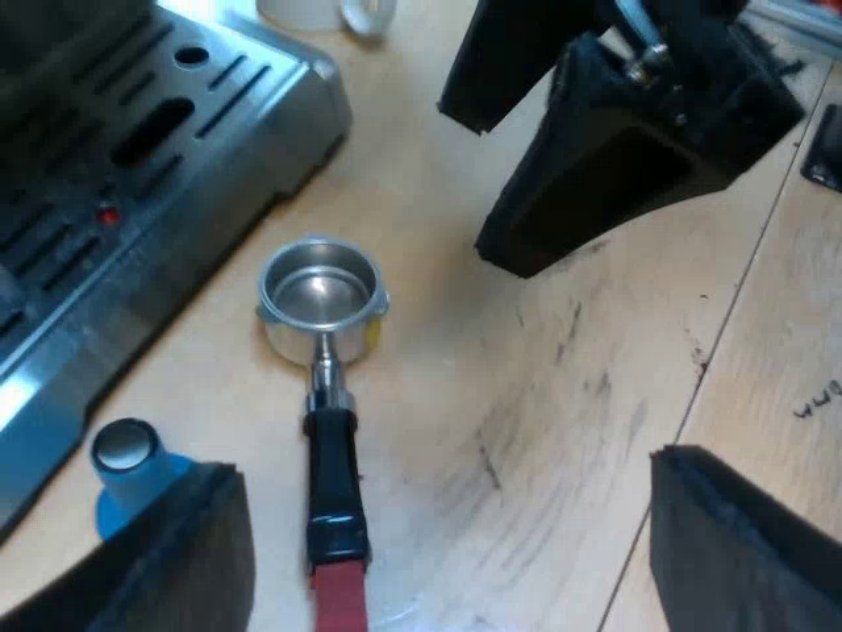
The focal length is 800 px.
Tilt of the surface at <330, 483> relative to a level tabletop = 7°
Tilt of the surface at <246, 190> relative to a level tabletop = 83°
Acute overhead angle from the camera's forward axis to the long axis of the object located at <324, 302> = 7°
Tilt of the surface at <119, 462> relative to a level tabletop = 2°
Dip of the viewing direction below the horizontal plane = 55°
